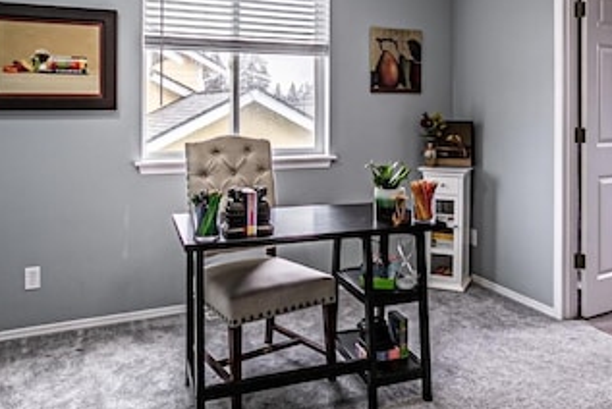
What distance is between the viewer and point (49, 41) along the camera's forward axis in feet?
10.9

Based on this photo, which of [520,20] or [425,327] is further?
[520,20]

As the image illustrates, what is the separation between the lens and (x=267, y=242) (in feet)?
7.55

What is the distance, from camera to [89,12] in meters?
3.38

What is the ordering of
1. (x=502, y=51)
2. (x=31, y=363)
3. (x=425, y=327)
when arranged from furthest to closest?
1. (x=502, y=51)
2. (x=31, y=363)
3. (x=425, y=327)

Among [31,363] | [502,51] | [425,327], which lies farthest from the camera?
[502,51]

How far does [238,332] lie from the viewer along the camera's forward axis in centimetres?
254

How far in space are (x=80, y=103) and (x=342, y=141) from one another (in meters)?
1.68

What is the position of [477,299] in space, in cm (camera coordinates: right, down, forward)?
(114, 61, 403)

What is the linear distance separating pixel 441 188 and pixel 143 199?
1.99 metres

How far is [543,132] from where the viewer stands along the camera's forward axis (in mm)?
3642

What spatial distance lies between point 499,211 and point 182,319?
2.17 m

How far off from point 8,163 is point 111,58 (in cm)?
77

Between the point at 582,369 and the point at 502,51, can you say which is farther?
the point at 502,51

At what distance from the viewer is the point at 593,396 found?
2.69m

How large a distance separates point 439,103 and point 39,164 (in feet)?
8.91

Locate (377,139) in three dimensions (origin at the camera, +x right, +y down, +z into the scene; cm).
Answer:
(51, -47, 426)

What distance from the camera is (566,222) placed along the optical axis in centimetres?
357

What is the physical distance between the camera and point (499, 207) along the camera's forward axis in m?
4.12

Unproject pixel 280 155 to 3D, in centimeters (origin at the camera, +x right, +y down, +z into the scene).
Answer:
(-16, -34, 401)

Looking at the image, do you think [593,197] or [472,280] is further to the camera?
[472,280]

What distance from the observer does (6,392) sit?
2.89 m

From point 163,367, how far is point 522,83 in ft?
8.77
